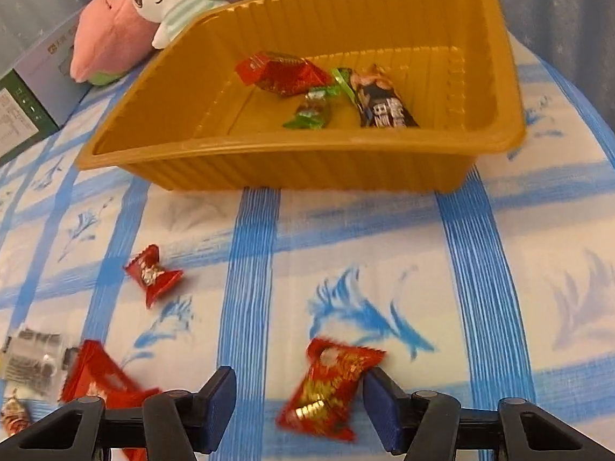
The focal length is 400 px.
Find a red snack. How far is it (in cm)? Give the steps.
Location: (319, 409)
Endpoints: (313, 434), (346, 344)
Size in pixels = √((346 - 313)² + (434 - 344)²) = 96 px
Actual size ≈ 4.1 cm
Distance = focal length · actual size / size in pixels = 400 · 4.1 / 96 = 17.1 cm
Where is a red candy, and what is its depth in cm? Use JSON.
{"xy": [280, 73], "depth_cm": 27.7}
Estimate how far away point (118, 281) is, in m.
0.266
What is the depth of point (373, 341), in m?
0.181
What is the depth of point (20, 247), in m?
0.355
